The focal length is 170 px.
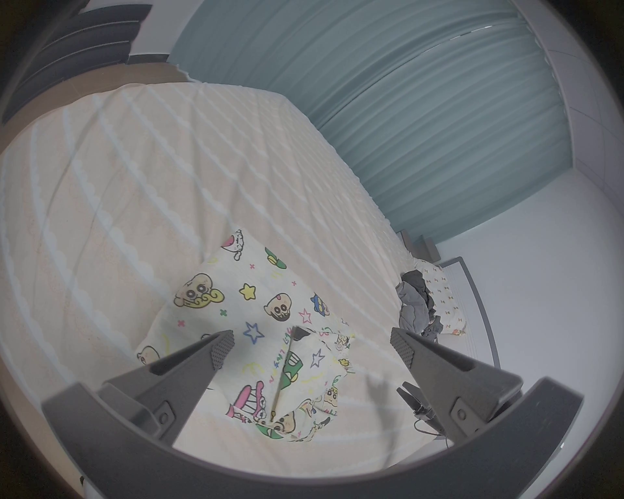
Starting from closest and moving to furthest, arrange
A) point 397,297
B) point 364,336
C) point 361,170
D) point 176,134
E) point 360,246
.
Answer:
point 176,134
point 364,336
point 360,246
point 397,297
point 361,170

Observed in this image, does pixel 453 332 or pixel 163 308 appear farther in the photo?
pixel 453 332

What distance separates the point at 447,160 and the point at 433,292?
109.0 cm

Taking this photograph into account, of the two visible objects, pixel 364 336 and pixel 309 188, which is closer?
pixel 364 336

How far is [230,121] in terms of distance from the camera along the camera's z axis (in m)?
0.37

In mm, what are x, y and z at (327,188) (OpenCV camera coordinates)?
(63, -238, 625)

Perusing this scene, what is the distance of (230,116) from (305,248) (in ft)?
1.44

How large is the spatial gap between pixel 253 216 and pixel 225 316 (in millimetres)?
199

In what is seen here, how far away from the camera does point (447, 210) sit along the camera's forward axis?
136.3 cm

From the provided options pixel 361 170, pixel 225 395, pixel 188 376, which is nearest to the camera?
pixel 188 376

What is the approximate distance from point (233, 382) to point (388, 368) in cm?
49.6

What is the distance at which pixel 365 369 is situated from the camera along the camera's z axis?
1.152 ft

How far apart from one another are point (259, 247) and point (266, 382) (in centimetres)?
17.6

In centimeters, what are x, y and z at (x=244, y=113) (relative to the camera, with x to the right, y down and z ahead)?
(-21.6, -44.5, 43.5)

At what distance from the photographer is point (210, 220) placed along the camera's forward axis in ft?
0.78

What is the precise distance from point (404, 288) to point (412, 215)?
1.07 m

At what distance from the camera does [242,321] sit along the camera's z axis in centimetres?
17.4

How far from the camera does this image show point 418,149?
42.47 inches

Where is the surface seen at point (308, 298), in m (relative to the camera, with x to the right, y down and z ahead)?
(-0.005, 0.082, 0.281)

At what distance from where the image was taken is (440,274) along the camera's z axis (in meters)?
1.28

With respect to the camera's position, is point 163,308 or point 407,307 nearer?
point 163,308

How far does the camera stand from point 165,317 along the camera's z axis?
12.5 centimetres

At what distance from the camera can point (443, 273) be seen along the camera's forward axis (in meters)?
1.31
